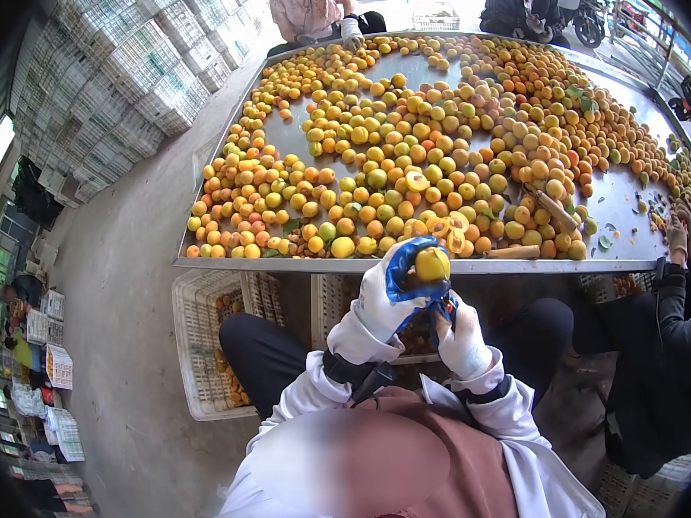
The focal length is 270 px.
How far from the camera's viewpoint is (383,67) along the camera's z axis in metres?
0.81

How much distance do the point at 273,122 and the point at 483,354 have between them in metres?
0.93

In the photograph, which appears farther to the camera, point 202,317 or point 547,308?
point 202,317

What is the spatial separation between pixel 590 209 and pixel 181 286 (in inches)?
52.38

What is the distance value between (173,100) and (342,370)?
2.24 metres

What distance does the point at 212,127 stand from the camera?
1.50 meters

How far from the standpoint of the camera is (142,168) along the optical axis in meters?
1.83

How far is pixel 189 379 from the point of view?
0.72 meters

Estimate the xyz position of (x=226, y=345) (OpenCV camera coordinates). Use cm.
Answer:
(-24.0, 17.4, 47.4)

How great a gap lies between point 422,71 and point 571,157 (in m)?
0.58

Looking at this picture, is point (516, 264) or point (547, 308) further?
point (516, 264)

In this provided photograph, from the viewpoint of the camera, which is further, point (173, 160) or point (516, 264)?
point (173, 160)

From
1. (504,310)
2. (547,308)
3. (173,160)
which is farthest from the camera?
(173,160)

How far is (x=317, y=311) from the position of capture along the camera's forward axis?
683 mm

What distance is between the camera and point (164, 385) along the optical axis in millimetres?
996

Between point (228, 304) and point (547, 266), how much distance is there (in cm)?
111.1

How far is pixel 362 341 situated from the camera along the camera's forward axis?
1.007 ft

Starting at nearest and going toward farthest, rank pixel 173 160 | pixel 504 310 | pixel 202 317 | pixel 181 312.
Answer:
1. pixel 504 310
2. pixel 181 312
3. pixel 202 317
4. pixel 173 160

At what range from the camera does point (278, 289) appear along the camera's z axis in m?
1.01

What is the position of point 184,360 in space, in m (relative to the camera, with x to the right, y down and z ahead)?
(-0.557, 0.349, 0.743)

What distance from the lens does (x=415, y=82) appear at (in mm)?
711

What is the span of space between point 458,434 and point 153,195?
6.941 feet

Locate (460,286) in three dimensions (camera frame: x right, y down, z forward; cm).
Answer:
(40.4, 9.6, 87.2)
